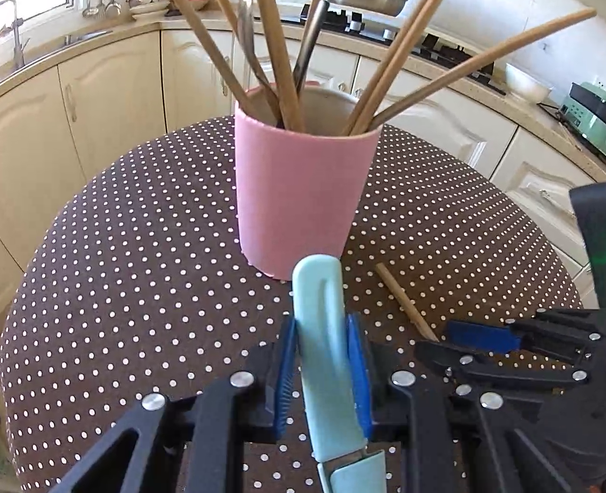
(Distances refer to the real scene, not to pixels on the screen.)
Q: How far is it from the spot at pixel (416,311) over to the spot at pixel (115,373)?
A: ~20.5 centimetres
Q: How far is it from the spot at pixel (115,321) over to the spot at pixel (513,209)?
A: ~45.1 centimetres
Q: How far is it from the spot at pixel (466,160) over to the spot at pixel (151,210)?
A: ~67.4 centimetres
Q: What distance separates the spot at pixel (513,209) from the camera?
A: ~31.8 centimetres
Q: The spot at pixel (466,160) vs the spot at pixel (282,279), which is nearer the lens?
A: the spot at pixel (282,279)
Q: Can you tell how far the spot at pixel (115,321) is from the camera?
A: ~16.0 centimetres
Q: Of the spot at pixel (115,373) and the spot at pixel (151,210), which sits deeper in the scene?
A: the spot at pixel (151,210)
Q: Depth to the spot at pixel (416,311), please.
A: ~19.2 centimetres
